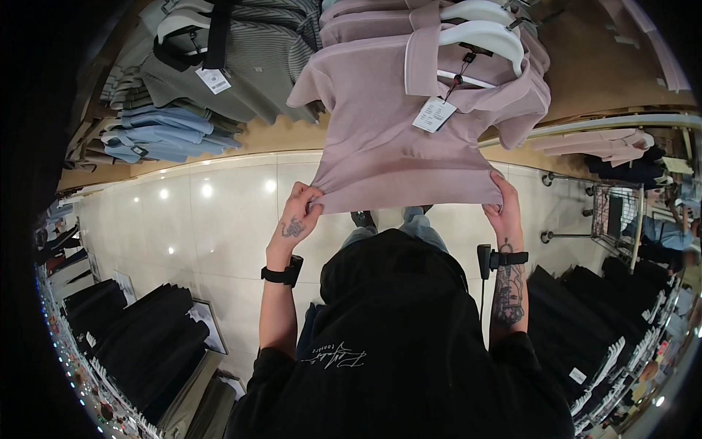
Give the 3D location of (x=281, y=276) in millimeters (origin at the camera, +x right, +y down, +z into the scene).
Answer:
(-179, 93, 389)

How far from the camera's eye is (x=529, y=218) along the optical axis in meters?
1.599

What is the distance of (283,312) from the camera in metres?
0.370

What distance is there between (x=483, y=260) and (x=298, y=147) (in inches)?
51.85

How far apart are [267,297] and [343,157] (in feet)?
1.299

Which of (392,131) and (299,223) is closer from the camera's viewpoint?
(299,223)

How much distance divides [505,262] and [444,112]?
0.314m

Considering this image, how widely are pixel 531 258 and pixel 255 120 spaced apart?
245.0 centimetres

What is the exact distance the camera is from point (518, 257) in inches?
15.37

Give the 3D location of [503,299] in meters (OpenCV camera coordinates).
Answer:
(0.257, 0.146, 0.383)

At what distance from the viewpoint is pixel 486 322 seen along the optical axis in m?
0.426

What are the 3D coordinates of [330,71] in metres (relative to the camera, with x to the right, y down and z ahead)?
(-0.068, -0.232, 0.269)

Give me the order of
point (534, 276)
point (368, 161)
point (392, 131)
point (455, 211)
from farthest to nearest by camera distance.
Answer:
point (534, 276) > point (455, 211) > point (368, 161) > point (392, 131)

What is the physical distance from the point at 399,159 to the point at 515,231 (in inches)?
14.46

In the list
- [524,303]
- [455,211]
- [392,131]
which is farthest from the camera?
[455,211]

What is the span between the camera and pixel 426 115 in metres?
0.373

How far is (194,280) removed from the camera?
1392 millimetres

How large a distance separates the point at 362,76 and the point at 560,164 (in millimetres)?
1914

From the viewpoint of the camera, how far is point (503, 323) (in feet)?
1.217

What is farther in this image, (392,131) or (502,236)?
(392,131)

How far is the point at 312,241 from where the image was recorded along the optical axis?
1336mm

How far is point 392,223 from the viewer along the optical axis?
1430 millimetres

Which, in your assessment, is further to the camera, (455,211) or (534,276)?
(534,276)
